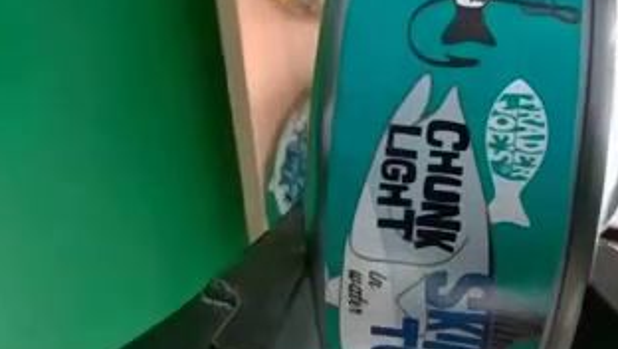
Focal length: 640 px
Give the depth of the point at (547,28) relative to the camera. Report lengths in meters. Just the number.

0.070

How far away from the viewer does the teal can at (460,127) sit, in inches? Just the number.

2.8

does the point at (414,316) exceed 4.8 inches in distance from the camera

no

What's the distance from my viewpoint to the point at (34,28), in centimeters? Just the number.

21.8

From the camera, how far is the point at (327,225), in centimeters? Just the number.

7.9

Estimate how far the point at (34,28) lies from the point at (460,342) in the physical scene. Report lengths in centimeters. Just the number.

18.9

